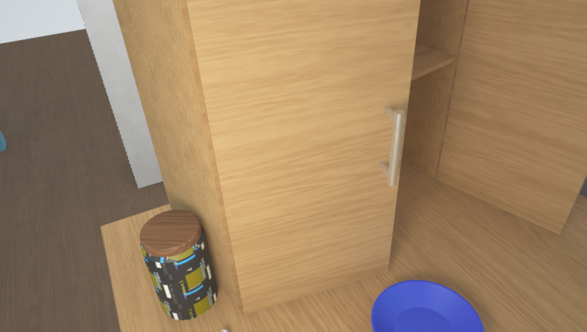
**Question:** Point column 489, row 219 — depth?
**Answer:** 76.9 centimetres

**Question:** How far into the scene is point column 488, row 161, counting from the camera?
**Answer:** 76.4 centimetres

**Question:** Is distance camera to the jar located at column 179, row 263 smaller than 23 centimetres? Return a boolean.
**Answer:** false

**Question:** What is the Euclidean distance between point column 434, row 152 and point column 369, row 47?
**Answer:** 44.6 centimetres

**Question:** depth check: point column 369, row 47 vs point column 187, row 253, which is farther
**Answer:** point column 187, row 253

